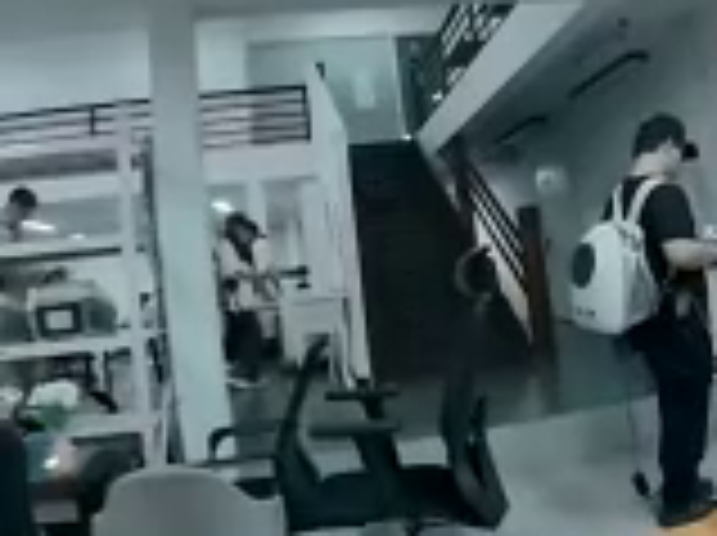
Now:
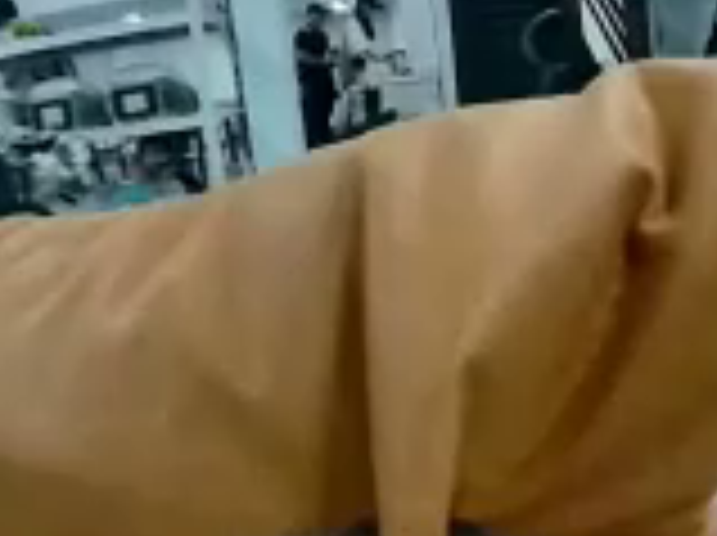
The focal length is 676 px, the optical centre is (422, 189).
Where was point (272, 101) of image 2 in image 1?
[193, 321]
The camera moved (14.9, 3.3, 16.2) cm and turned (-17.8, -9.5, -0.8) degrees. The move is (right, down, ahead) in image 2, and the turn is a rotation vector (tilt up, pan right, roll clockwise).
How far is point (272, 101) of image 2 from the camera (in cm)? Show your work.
Match in image 1: (193, 321)
Lens distortion: too large to triangulate
Estimated depth ≈ 309.1 cm
